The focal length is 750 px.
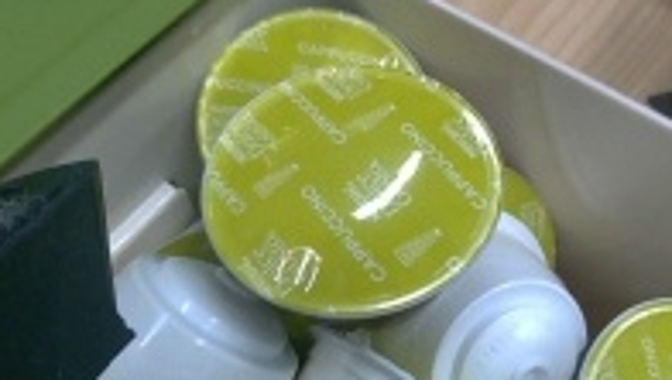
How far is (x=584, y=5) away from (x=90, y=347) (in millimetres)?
287

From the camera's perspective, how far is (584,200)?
0.555 feet

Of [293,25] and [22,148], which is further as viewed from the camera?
[293,25]

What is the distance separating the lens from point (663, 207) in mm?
155

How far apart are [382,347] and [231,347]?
31mm

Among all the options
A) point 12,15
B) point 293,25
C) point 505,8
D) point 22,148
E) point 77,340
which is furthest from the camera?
point 505,8

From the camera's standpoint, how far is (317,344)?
144mm

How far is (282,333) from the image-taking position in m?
0.14

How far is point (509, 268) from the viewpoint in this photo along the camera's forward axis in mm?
149

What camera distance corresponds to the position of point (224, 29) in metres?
0.17

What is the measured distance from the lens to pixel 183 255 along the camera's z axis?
0.480 ft

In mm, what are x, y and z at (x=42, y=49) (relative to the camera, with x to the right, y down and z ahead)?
(-53, -26, 139)

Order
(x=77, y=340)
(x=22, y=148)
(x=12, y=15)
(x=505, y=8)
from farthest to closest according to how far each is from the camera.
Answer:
(x=505, y=8) > (x=12, y=15) > (x=22, y=148) > (x=77, y=340)

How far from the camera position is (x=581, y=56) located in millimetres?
302

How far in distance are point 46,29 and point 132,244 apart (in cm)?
5.2

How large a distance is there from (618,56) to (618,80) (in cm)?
1.4

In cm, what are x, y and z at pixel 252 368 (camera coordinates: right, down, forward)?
(-1.5, 3.1, 13.4)

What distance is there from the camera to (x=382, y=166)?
132 mm

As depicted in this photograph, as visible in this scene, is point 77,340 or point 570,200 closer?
point 77,340

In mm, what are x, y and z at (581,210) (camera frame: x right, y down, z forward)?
(58, 5, 172)

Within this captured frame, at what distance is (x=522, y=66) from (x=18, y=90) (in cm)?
9.6

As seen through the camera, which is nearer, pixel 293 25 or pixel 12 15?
pixel 12 15
